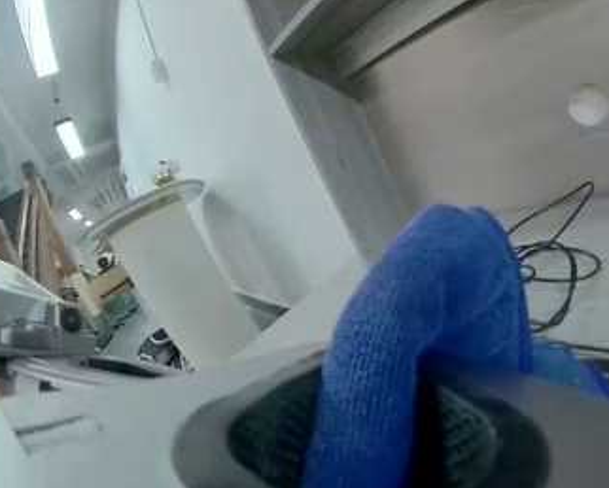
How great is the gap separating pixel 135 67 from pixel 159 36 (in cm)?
64.8

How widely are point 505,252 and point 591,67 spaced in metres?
0.30

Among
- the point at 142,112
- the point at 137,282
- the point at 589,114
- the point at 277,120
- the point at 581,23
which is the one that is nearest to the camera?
the point at 581,23

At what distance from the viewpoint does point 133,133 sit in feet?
7.51

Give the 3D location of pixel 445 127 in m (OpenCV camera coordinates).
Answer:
(0.194, -0.162, 0.343)

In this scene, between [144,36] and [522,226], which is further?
[144,36]

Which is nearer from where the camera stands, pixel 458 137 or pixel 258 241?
pixel 458 137

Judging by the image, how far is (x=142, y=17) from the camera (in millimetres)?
1121

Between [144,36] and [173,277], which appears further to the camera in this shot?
[144,36]

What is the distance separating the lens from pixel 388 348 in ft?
0.25

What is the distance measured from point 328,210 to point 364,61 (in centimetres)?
43.3

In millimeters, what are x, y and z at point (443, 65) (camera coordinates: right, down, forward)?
(175, -234, 296)

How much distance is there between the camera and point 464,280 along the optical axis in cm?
8.8

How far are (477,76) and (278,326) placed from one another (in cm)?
42.5

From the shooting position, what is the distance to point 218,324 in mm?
1091

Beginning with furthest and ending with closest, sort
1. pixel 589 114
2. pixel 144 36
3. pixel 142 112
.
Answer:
pixel 142 112 → pixel 144 36 → pixel 589 114

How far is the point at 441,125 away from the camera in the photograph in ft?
1.13

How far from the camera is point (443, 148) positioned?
0.36m

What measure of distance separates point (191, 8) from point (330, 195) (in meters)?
0.91

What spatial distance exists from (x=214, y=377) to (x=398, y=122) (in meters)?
0.42

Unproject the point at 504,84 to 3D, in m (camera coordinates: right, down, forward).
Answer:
(0.236, -0.192, 0.254)

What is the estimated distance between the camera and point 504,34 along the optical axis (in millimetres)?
221

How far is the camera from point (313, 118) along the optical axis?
373 mm
